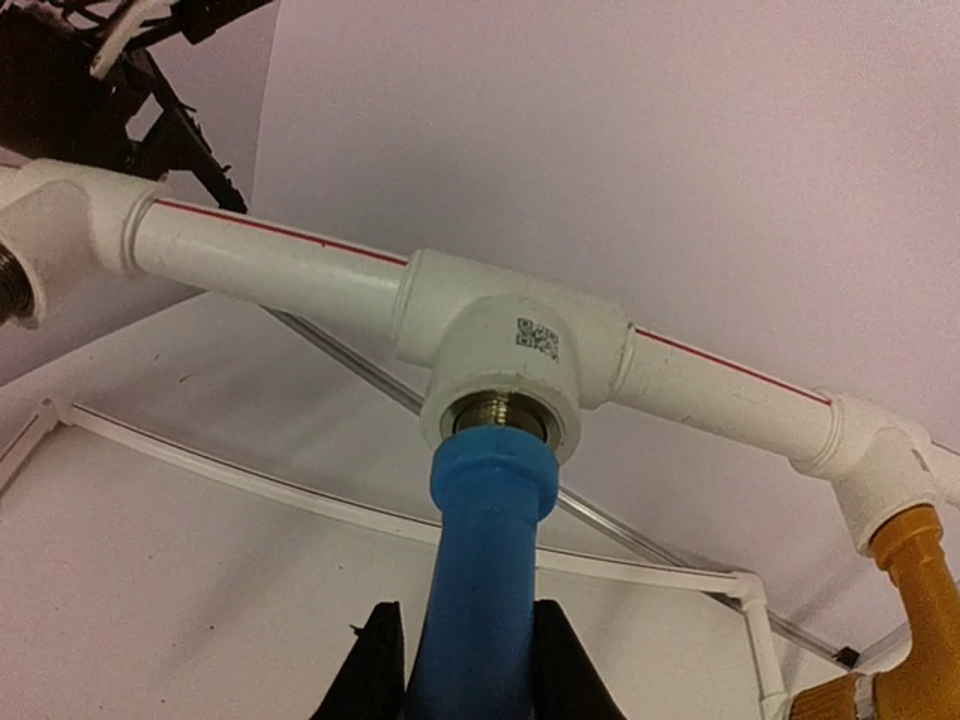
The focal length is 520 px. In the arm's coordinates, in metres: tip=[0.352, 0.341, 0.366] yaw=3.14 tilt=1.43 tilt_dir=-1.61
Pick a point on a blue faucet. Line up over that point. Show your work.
Blue faucet: pixel (488, 572)
Spot straight below the gripper: (480, 620)
Offset right in the picture ~ -0.004 m
Offset up in the picture ~ -0.001 m
Picture right, in the arm's axes = (cos(yaw), sin(yaw)) = (cos(3.14), sin(3.14)) = (-1.000, 0.002)
Picture up, in the arm's axes = (-sin(yaw), cos(yaw)) = (-0.002, -1.000)
Move = offset right * picture right + offset up * picture up = -0.004 * (-1.000, 0.002) + (-0.001) * (-0.002, -1.000) = (0.004, 0.001) m
Goal = tip + move = (0.352, 0.341) + (0.004, 0.001) = (0.356, 0.342) m
Distance to move = sqrt(0.004**2 + 0.001**2) = 0.004 m
Lined up to begin with (within 0.02 m)? 0.004 < 0.02, so yes
